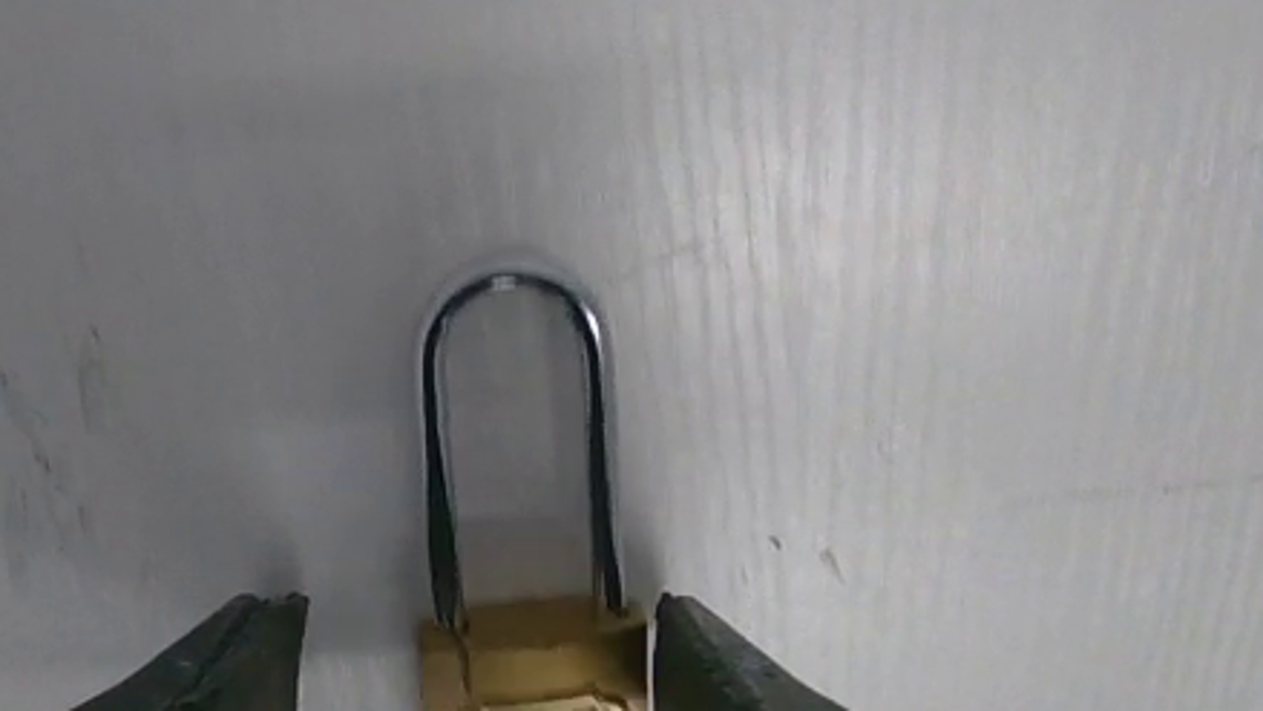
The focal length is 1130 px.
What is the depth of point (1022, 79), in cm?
13.0
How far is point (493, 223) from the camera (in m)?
0.13
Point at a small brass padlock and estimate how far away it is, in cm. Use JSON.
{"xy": [536, 683], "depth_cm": 14.6}
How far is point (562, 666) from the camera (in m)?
0.15
